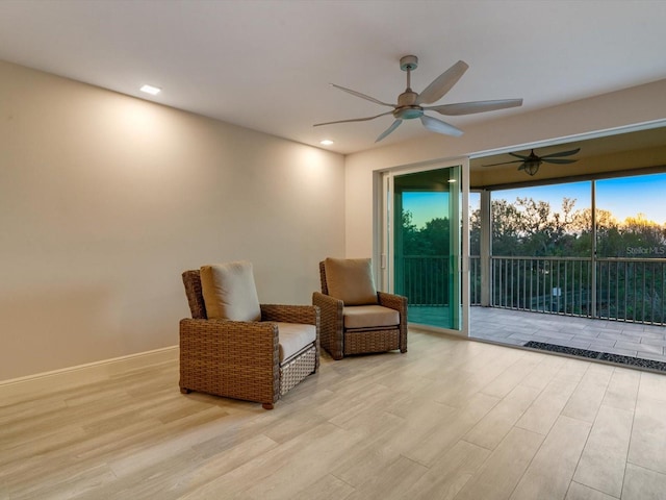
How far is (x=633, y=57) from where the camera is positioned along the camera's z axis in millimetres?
2623

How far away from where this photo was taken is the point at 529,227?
657 centimetres

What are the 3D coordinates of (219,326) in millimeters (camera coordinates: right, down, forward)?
(-867, 582, 2609)

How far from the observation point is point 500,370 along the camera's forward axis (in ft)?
10.5

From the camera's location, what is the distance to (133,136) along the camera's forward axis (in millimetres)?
3295

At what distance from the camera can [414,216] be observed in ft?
16.0

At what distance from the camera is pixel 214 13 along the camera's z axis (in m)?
2.11

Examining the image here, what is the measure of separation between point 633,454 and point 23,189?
4512 millimetres

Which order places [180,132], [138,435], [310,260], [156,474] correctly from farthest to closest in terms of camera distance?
[310,260] → [180,132] → [138,435] → [156,474]

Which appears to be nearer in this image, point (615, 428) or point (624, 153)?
point (615, 428)

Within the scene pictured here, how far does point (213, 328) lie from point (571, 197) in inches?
250

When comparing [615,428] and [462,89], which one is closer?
[615,428]

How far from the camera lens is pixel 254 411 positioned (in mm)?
2432

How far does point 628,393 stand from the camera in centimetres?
272

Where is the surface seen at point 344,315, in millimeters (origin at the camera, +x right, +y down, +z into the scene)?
(125, 679, 3578)

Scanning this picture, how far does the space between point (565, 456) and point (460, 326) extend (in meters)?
2.53

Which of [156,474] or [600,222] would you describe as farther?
[600,222]

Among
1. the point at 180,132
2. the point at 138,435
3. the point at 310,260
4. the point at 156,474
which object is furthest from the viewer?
the point at 310,260

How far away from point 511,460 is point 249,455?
143 cm

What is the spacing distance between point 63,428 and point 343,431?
1792mm

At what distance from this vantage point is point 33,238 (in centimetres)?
277

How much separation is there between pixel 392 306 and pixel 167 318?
240cm

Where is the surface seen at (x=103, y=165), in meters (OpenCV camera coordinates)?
(-2.08, -0.77, 3.11)
